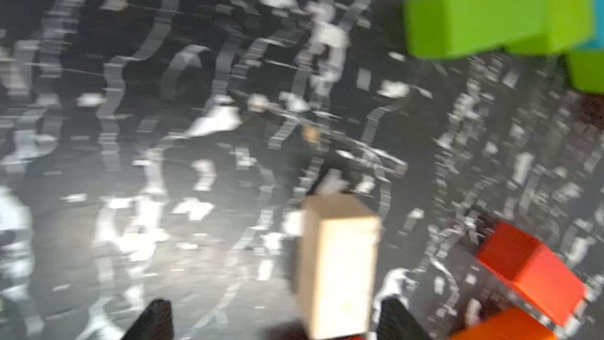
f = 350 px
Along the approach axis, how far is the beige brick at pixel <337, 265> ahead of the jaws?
Approx. 5.7cm

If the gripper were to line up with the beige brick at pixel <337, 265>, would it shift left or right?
Right

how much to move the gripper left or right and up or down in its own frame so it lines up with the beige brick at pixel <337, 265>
Right: 2.8cm, down: 4.3cm

